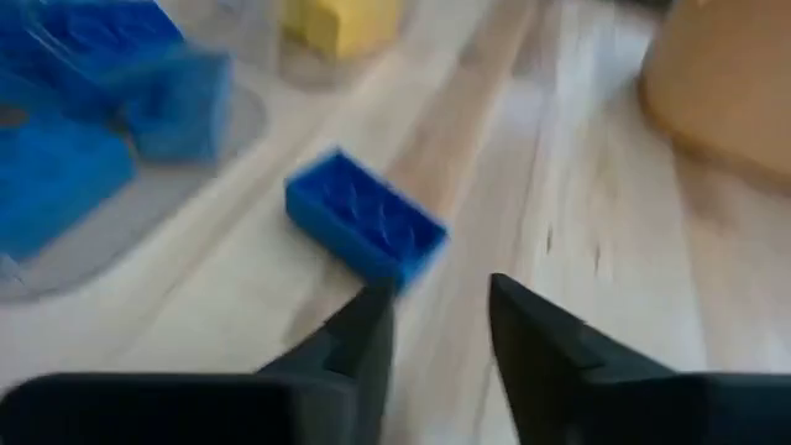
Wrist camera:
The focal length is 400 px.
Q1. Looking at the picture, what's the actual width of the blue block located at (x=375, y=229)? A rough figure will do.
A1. 4 cm

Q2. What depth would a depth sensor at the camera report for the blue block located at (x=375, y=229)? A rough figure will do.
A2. 16 cm

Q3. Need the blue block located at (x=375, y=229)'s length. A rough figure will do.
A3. 6 cm

